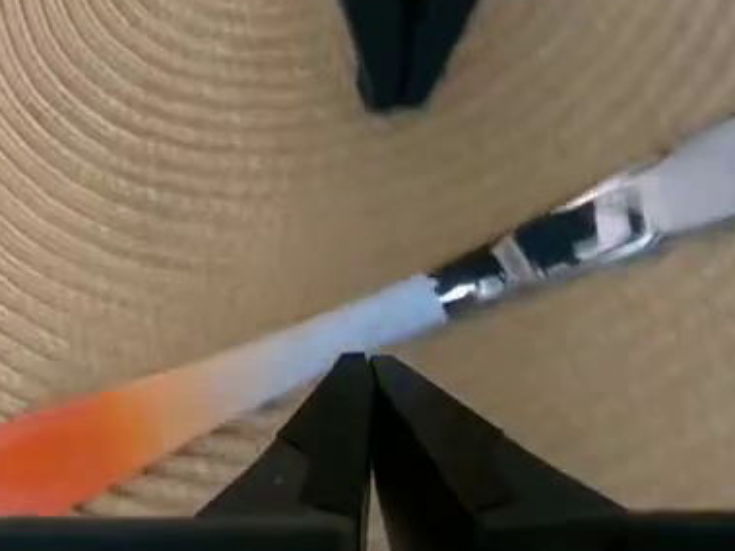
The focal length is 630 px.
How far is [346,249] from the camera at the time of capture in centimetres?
12.7

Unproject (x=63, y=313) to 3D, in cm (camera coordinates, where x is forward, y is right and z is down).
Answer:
(13.1, -6.6, 0.8)

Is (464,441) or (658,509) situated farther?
(658,509)

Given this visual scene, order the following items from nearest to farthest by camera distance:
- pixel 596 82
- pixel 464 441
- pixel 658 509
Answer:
pixel 464 441, pixel 658 509, pixel 596 82

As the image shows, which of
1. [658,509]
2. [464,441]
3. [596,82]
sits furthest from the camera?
[596,82]

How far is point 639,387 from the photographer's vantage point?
0.380 ft

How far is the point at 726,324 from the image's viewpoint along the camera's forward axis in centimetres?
11.7

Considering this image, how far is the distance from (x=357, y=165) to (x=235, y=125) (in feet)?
0.097

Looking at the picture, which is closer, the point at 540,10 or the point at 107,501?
the point at 107,501

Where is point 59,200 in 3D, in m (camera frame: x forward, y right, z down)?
(0.139, -0.071, -0.017)

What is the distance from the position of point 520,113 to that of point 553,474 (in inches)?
3.37

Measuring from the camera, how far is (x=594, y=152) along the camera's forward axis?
0.421ft

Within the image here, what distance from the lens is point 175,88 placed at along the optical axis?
14.1 cm

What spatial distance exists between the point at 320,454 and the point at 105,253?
87 mm

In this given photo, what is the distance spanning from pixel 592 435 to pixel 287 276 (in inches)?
2.52

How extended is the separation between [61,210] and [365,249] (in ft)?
0.232

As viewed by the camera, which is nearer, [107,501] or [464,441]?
[464,441]

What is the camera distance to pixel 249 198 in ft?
0.438

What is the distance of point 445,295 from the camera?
0.122 m

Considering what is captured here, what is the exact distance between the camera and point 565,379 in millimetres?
117

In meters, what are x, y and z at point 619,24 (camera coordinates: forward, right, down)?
(0.135, 0.052, -0.052)

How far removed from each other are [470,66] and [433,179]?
0.089 ft

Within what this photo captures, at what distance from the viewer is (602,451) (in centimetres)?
11.4
